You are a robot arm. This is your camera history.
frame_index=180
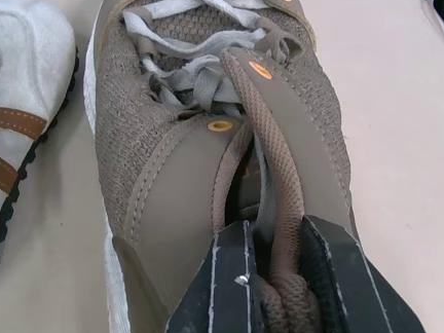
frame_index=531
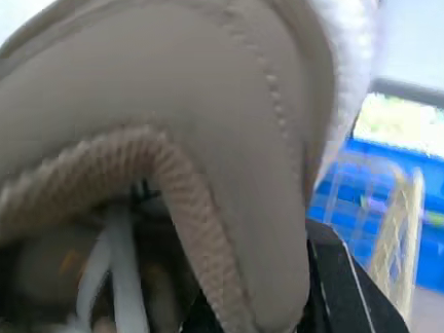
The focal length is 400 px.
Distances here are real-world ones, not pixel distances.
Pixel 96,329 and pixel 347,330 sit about 52 millimetres from each other.
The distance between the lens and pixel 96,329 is 81 millimetres.
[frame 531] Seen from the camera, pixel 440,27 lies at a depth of 533 millimetres.
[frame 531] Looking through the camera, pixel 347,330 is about 57 millimetres away.
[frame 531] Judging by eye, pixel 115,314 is 79 millimetres from the camera.
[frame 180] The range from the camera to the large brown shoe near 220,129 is 113 millimetres.
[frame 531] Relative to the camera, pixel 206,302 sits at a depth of 63 millimetres.
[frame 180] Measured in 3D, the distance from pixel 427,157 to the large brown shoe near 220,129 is 145 millimetres.
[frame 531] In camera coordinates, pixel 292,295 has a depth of 59 millimetres.
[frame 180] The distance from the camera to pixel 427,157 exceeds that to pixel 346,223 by 106 millimetres.
